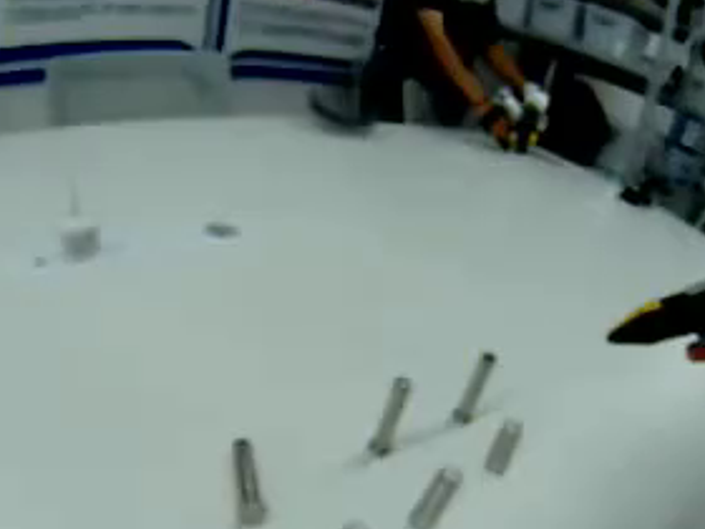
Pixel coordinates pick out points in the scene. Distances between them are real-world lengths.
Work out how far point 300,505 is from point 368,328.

Around 21.5 cm

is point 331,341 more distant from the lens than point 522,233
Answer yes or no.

No

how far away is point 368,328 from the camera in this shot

Around 48.0 cm

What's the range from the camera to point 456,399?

Around 41.5 cm

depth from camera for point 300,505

Around 28.5 cm

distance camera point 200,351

Around 39.3 cm

